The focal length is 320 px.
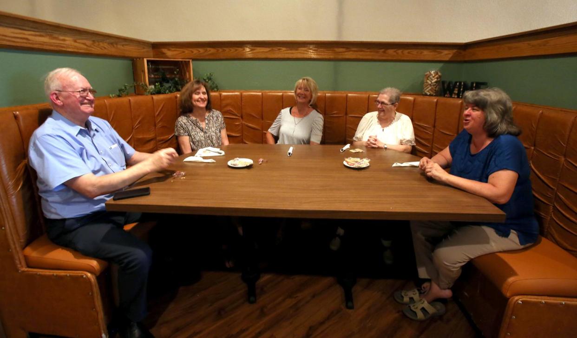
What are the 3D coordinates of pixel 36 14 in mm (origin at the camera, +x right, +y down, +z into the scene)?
(-2649, -1629, 3346)

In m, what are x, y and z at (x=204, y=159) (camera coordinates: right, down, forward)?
(-0.50, -0.05, 1.88)

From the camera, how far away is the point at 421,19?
3252mm

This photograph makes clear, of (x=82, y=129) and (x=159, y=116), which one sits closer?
(x=82, y=129)

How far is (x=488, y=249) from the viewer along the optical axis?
1523mm

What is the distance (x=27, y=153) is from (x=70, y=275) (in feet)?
2.03

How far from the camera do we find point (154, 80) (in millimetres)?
3174

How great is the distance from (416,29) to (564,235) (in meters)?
2.46

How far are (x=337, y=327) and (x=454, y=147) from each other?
4.03 feet

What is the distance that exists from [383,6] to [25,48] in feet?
10.00

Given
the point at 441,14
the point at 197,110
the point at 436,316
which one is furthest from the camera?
the point at 441,14

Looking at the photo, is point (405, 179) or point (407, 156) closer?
point (405, 179)

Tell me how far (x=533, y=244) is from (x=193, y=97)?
2.39 meters

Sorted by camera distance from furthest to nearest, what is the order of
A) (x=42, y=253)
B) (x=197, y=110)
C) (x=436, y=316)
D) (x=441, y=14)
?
(x=441, y=14) > (x=197, y=110) > (x=436, y=316) > (x=42, y=253)

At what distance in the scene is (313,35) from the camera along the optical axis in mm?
3404

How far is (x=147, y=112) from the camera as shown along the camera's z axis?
2.68 metres

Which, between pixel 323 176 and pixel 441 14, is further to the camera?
pixel 441 14

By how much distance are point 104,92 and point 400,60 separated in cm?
281

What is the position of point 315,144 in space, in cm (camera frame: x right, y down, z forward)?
(22, -20, 260)

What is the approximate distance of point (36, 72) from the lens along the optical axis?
6.59 ft

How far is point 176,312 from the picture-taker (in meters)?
1.82

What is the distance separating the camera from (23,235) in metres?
1.50

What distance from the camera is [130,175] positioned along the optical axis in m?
1.45
